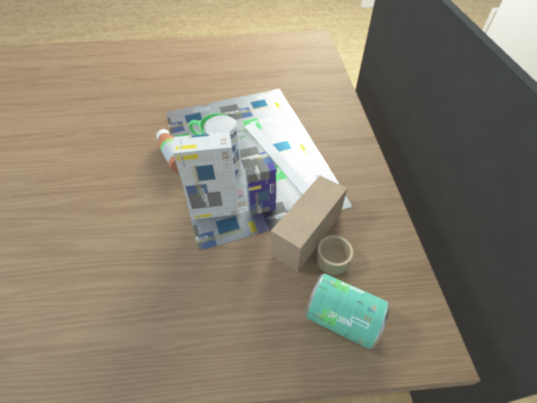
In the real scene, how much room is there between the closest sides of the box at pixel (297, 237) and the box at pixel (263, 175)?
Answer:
54 mm.
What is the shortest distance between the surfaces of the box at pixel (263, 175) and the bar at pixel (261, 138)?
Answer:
63 mm.
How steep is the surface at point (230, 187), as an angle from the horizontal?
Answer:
90°.
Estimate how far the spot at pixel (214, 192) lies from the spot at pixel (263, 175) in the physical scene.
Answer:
96 mm.
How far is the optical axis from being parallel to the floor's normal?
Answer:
39°.
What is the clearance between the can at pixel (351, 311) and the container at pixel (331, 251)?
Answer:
25 mm.
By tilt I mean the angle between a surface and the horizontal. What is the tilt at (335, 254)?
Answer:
1°.
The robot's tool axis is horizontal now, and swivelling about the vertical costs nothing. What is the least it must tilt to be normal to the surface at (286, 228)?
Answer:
90°.
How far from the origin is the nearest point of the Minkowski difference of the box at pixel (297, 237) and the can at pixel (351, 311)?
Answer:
44 mm.
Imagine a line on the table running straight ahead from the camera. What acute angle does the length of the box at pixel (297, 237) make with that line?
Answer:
37°.
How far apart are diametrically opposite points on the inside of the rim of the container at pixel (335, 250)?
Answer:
52 mm.
